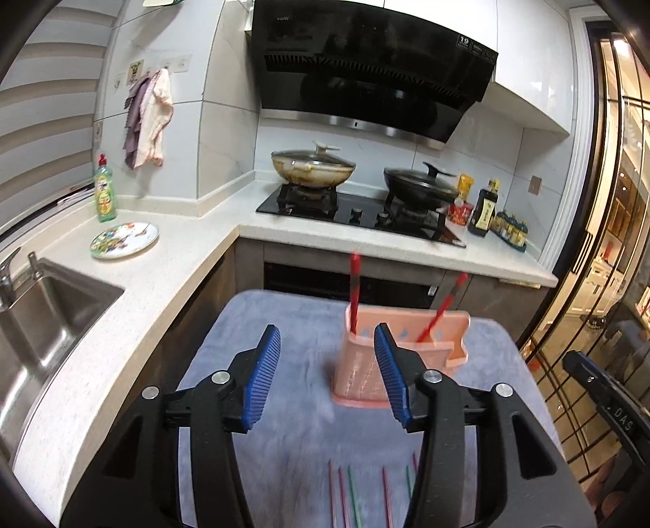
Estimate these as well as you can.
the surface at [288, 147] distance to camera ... 112.5 cm
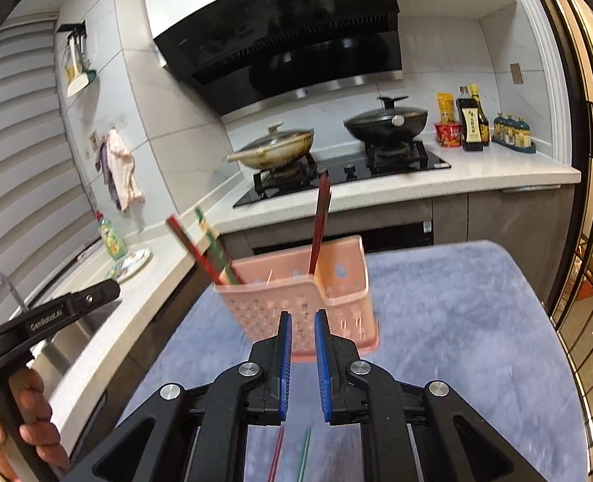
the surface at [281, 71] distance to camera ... 92.5 cm
